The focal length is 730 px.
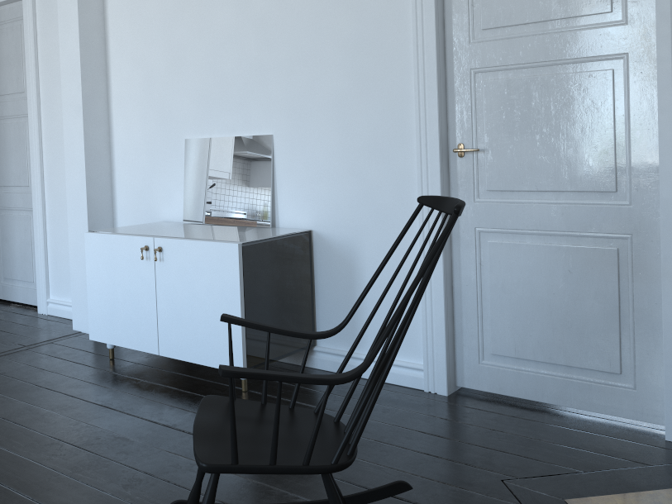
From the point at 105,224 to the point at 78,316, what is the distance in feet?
2.07

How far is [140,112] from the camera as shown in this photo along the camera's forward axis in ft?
14.9

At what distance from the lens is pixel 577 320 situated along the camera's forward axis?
3116 mm

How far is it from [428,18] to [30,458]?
8.11 ft

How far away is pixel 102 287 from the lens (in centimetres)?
405

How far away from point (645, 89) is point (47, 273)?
14.0ft

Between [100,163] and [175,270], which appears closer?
[175,270]

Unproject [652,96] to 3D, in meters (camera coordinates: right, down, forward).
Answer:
(1.23, -0.60, 2.80)

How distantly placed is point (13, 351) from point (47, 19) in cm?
232

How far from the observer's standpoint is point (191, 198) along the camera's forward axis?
4.29 metres

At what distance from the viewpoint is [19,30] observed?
17.5ft

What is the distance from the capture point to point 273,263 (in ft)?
31.8

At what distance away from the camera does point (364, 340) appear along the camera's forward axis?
147 inches

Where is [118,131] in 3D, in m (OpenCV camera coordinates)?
(-1.42, -0.78, 4.68)

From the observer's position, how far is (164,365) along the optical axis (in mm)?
4059

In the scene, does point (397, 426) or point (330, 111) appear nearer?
point (397, 426)

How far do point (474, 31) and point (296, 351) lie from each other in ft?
9.76

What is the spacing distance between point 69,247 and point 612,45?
11.7 ft

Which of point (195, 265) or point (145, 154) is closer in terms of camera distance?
point (195, 265)

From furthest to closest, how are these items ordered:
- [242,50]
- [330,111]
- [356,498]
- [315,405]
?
[242,50] → [330,111] → [315,405] → [356,498]

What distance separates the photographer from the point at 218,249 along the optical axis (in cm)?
346

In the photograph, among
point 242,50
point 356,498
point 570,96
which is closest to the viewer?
point 356,498

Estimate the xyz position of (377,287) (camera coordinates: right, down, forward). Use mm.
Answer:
(203, 170, 3631)
